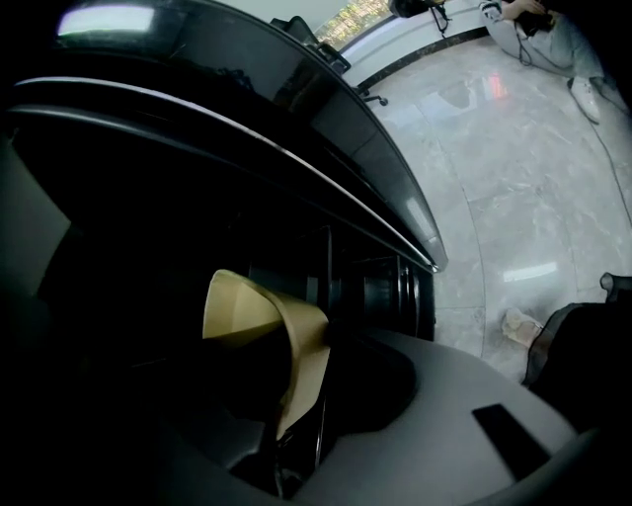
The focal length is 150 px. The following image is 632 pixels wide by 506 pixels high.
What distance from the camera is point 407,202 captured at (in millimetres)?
137

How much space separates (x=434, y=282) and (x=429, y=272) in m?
0.08

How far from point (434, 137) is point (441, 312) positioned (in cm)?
81.5

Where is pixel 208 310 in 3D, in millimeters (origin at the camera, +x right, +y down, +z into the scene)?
(-123, 70, 142)

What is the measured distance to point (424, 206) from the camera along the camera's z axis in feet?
0.50

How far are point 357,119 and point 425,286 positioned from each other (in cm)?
59.9

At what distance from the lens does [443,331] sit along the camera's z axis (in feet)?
1.34

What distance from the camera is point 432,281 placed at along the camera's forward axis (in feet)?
1.53

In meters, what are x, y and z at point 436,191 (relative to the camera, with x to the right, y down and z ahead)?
(0.523, -0.253, 0.517)

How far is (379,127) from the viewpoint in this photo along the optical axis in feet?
0.25

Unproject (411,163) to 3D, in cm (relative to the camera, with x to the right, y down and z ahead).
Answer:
(48.1, -43.5, 61.7)

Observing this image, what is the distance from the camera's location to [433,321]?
1.408ft

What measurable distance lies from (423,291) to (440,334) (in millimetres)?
184

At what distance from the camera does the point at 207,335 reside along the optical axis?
5.41 inches

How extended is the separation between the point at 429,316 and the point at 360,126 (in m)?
0.63

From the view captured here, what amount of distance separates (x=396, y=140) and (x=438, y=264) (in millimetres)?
756

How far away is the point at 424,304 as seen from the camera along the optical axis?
1.536ft

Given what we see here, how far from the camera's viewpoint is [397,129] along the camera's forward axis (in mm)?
691
